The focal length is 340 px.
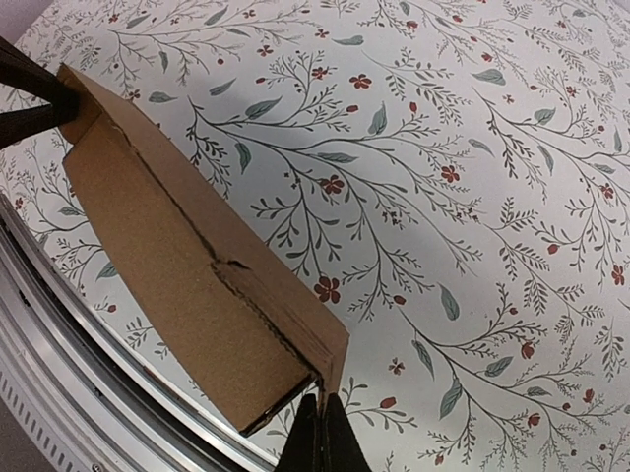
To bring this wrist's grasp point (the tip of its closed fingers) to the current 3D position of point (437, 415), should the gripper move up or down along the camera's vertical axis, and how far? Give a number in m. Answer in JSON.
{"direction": "down", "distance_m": 0.071}

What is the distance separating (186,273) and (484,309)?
192mm

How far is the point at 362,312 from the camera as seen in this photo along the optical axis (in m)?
0.22

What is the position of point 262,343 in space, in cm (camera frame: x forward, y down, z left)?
(11.9, 4.1, 2.0)

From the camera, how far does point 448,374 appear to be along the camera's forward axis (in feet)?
0.66

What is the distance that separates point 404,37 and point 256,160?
0.18m

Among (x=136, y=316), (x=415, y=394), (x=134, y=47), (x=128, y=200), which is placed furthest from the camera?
(x=134, y=47)

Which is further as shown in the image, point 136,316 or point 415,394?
point 136,316

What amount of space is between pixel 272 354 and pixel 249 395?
0.02m

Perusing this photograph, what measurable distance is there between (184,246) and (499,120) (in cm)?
25.6

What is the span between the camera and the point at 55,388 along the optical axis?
21.2 centimetres

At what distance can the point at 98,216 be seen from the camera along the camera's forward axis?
141 mm

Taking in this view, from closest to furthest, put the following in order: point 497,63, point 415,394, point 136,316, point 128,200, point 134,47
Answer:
point 128,200
point 415,394
point 136,316
point 497,63
point 134,47

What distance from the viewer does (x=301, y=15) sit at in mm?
280

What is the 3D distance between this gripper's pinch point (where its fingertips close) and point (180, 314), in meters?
0.07

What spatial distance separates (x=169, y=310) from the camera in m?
0.13

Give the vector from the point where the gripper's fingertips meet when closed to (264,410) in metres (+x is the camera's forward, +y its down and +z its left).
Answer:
(0.021, 0.014, 0.021)

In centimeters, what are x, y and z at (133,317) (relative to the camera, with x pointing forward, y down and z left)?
(22.4, 6.3, 13.9)

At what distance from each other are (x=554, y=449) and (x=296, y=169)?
302 mm

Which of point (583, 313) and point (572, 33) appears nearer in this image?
point (583, 313)

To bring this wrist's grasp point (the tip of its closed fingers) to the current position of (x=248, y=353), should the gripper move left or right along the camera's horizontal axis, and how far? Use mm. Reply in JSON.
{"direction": "left", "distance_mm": 27}

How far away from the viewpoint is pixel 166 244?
0.13 m

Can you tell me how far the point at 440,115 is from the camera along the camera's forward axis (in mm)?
245

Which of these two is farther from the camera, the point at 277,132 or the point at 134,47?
the point at 134,47

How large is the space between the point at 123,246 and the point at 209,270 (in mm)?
48

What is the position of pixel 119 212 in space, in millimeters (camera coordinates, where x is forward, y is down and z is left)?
(139, -10, 92)

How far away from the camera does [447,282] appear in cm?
21.6
